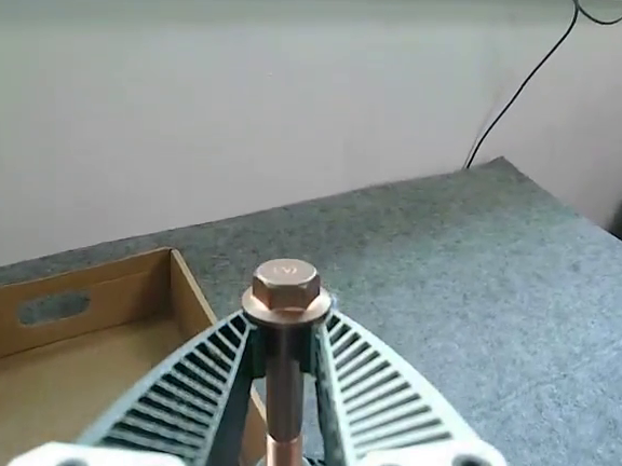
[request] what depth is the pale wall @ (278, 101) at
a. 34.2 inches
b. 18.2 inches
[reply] b
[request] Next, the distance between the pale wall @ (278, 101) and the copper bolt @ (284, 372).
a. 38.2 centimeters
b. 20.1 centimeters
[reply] a
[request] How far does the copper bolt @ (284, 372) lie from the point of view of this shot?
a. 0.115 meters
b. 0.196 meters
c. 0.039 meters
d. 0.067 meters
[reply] a
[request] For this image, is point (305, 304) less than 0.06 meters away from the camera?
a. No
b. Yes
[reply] a
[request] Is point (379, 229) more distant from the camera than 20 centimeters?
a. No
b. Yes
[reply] b
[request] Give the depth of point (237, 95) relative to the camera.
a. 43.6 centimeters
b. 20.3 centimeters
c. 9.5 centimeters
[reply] a
